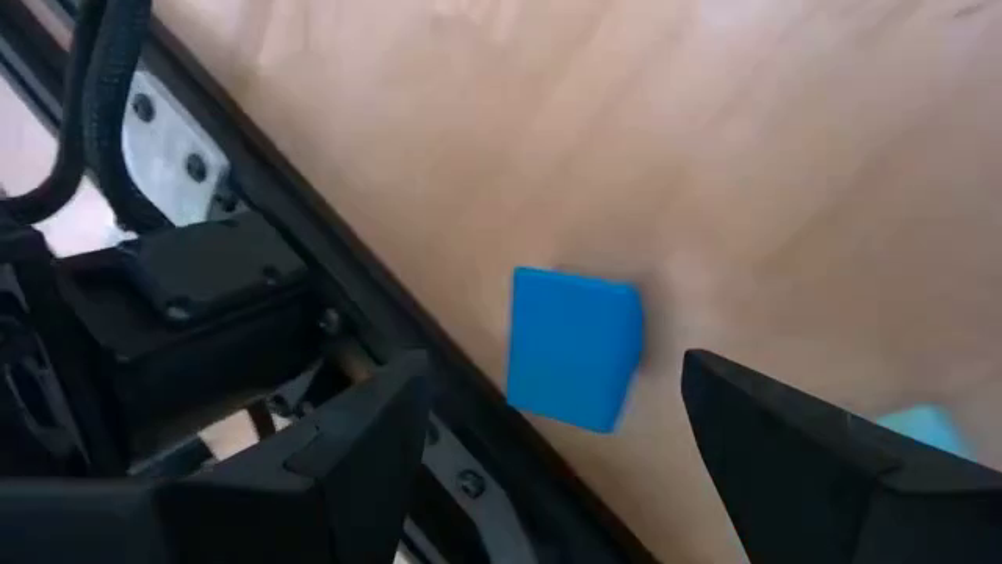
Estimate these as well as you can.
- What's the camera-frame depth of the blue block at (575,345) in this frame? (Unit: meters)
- I'd estimate 0.128 m.
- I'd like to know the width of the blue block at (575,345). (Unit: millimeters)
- Maybe 34 mm.
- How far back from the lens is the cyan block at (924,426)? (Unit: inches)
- It's 4.2 in away.
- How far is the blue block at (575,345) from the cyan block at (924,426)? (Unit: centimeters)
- About 7.6 cm apart.
